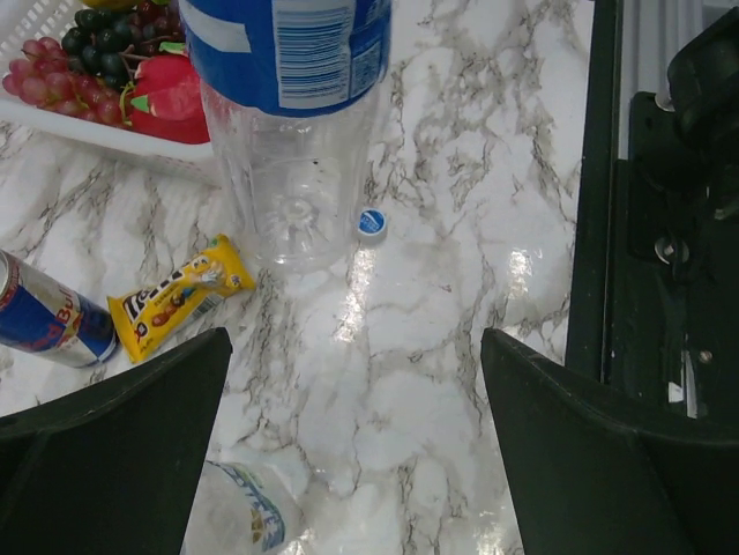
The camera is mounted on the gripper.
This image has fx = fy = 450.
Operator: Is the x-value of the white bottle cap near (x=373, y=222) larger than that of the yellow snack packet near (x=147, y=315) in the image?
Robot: yes
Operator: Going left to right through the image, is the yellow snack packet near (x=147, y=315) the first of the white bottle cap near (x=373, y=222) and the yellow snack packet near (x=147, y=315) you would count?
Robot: yes
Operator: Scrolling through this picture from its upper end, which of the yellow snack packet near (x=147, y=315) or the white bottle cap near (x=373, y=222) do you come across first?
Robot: the white bottle cap
